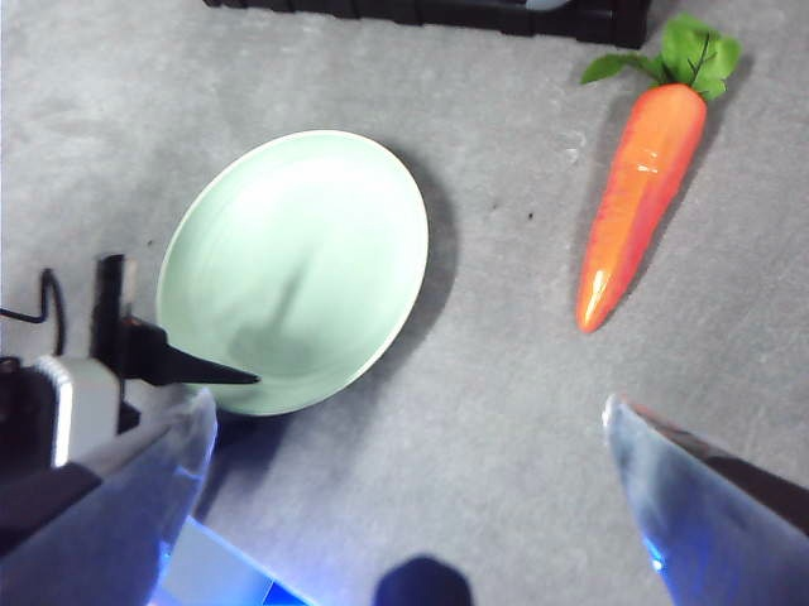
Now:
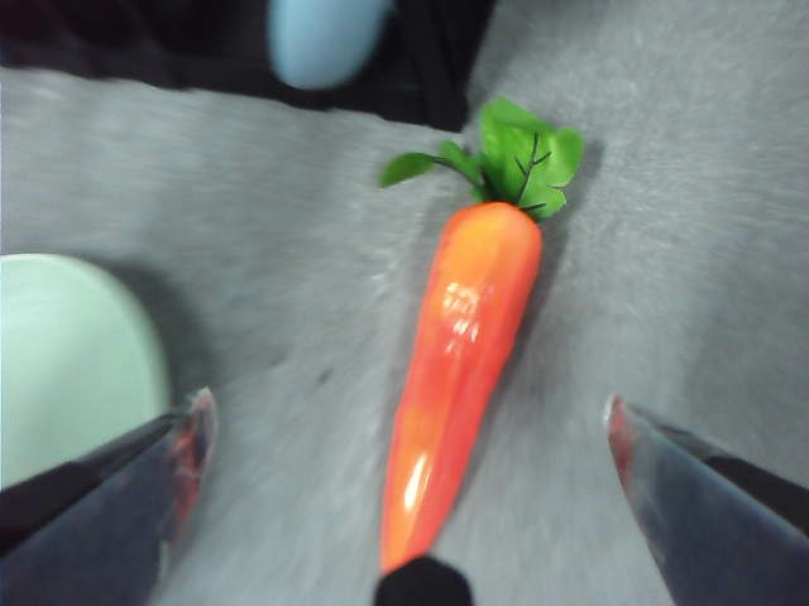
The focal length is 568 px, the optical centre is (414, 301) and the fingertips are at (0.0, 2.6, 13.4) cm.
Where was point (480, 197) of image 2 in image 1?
[661, 83]
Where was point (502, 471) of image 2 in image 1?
[663, 274]
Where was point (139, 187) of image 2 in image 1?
[388, 94]
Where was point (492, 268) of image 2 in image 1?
[669, 128]
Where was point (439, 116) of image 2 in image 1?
[623, 38]
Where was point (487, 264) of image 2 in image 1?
[665, 126]
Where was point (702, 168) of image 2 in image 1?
out of view
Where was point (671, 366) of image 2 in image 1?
[797, 207]
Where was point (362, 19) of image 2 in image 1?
out of view
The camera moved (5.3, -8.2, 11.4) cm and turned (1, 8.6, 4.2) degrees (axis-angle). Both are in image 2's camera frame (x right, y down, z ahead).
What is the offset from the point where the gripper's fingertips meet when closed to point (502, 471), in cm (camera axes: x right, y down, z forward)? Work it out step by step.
Match in image 1: (663, 274)
Lens distortion: small
Without the rotation = (663, 274) rotated by (-1, -8.6, -4.2) degrees = (565, 271)
Disparity in y = 271 − 471 = -200 px
Pixels from centre = 271 − 301 = -30 px
Depth = (focal length × move down − pixels from centre × move ahead) / disparity = (568 × (-8.2) − (-30) × 11.4) / (-200) = (-4657.6 − (-342)) / (-200) = -4315.6 / (-200) = 21.6 cm
Right of the camera = (x − centre x) × depth / focal length = (502 − 414) × 21.6 / 568 = 3.3 cm
Down from the camera = (y − centre y) × depth / focal length = (471 − 301) × 21.6 / 568 = 6.5 cm
Offset = (right, down, depth) − fingertips = (3.3, 6.5, 21.6) − (0.0, 2.6, 13.4) = (3.3, 3.9, 8.2) cm
Between the fingers? no
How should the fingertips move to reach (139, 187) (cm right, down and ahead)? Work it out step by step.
Match in image 1: (388, 94)
Lens distortion: small
Without the rotation = (388, 94) rotated by (-1, -8.6, -4.2) degrees = (287, 107)
Disparity in x = 287 − 139 = 148 px
Pixels from centre = 287 − 414 = -127 px
Depth = (focal length × move right − pixels from centre × move ahead) / disparity = (568 × 5.3 − (-127) × 11.4) / 148 = (3010.4 − (-1447.8)) / 148 = 4458.2 / 148 = 30.1 cm
Right of the camera = (x − centre x) × depth / focal length = (139 − 414) × 30.1 / 568 = -14.6 cm
Down from the camera = (y − centre y) × depth / focal length = (187 − 301) × 30.1 / 568 = -6.0 cm
Offset = (right, down, depth) − fingertips = (-14.6, -6.0, 30.1) − (0.0, 2.6, 13.4) = (-14.6, -8.6, 16.7) cm
Between the fingers? no
